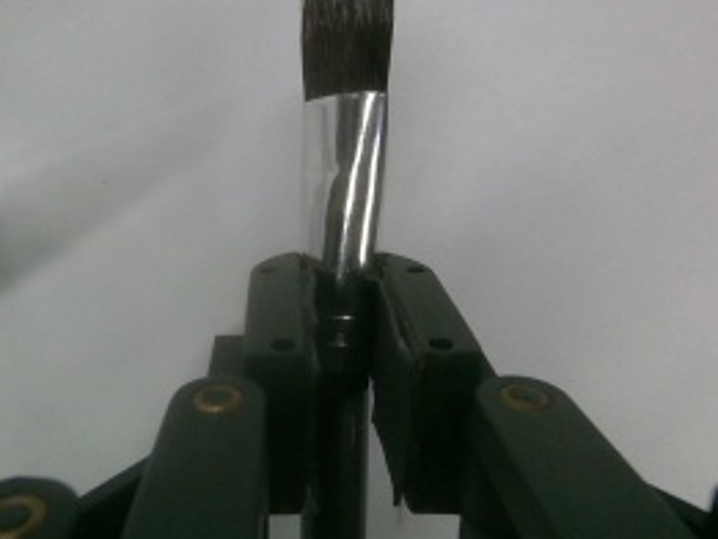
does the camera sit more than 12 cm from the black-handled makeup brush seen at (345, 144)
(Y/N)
N
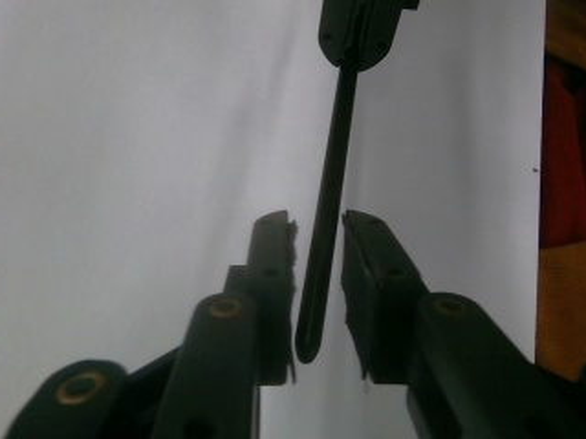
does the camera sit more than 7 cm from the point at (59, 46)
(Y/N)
Y
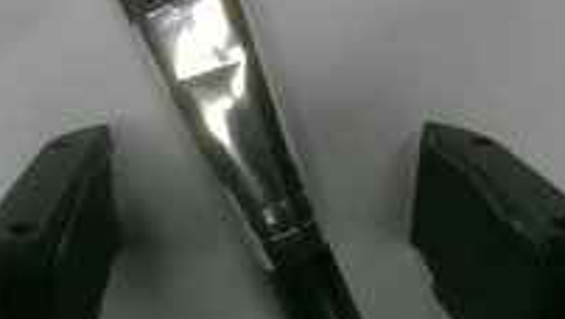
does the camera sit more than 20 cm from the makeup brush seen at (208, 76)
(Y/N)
N
